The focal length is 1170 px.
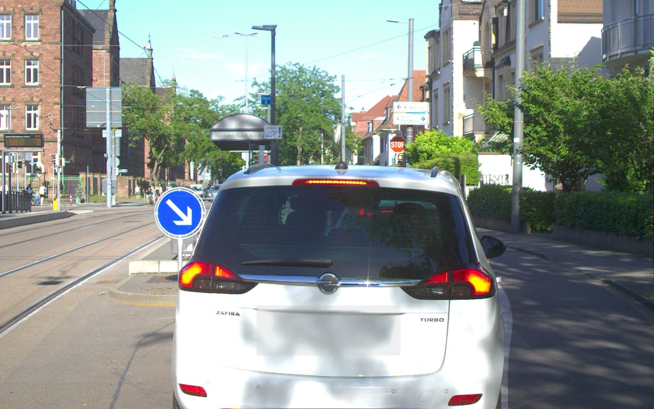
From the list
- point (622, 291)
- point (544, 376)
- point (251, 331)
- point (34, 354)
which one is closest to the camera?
point (251, 331)

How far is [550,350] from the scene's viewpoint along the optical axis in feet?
37.2

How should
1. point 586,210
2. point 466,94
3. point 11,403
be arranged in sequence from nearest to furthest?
point 11,403
point 586,210
point 466,94

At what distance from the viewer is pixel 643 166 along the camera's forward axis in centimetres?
3429

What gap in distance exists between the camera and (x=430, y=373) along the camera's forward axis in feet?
19.0

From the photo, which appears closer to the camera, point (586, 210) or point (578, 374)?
point (578, 374)

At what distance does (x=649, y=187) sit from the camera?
29.1 m

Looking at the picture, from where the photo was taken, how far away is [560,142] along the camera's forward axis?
34.3 meters

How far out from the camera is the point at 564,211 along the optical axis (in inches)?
1340

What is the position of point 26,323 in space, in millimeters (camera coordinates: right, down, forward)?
(-3260, 1337, 12769)

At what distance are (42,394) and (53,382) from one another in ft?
1.79

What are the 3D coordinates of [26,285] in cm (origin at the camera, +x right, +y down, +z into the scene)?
(-447, 126, 1748)

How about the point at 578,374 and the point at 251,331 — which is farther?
the point at 578,374

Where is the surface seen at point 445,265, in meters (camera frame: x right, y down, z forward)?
(0.60, 0.32, 5.84)

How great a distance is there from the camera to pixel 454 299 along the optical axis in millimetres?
5777

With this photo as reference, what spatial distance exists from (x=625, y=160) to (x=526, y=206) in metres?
5.96

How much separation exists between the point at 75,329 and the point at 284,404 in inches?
270

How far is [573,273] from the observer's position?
21.0 meters

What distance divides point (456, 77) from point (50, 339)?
196 feet

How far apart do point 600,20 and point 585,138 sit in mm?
20392

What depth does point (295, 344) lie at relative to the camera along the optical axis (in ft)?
19.6

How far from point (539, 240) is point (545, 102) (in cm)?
574

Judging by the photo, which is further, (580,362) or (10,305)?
(10,305)
